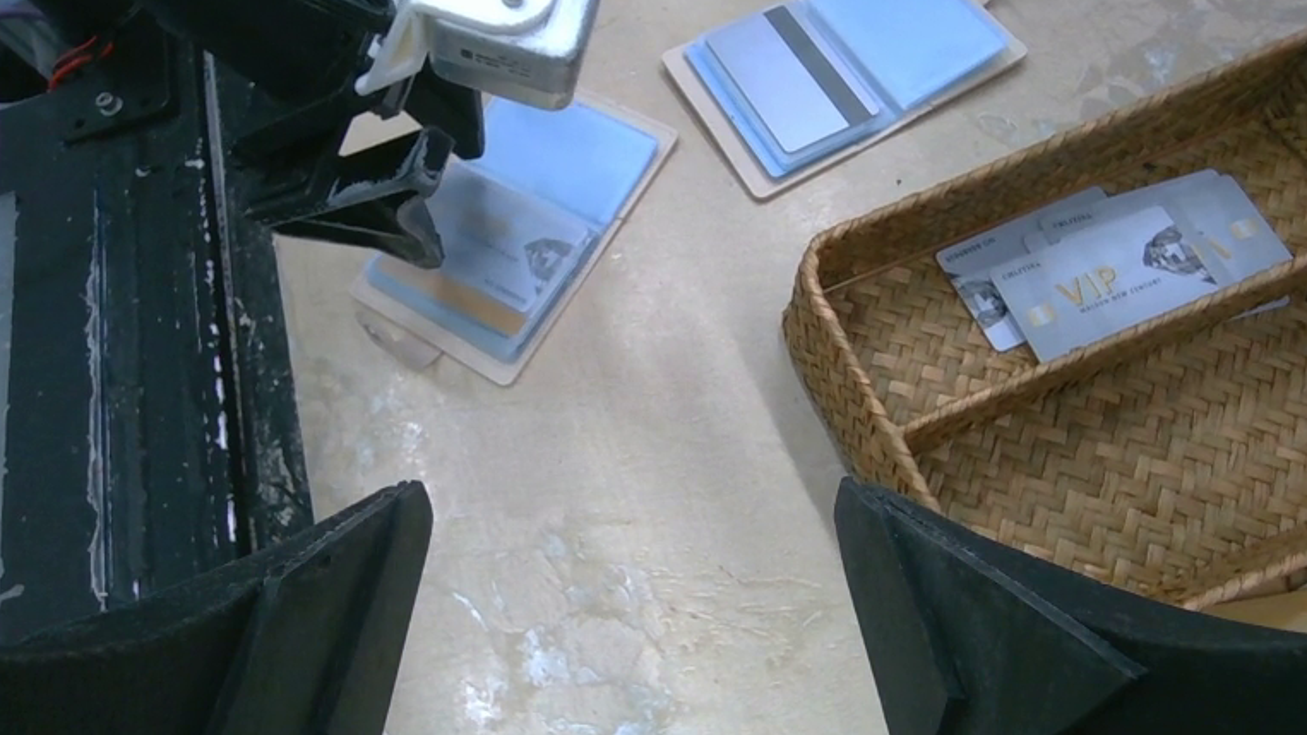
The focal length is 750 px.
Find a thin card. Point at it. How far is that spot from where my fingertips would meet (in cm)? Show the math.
Where the fingertips would meet: at (630, 532), depth ~ 14.6 cm
Thin card: at (1126, 271), depth ~ 32.3 cm
Forward = object depth - fingertip depth = 32.3 - 14.6 = 17.7 cm
Right of the fingertips ~ 21.4 cm
Down from the fingertips ~ -7.0 cm
Straight-line distance = sqrt(forward**2 + right**2 + down**2) = sqrt(17.7**2 + 21.4**2 + (-7.0)**2) = 28.6 cm
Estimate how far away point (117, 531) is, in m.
0.34
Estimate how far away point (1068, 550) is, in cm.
29.2
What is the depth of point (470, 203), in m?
0.38
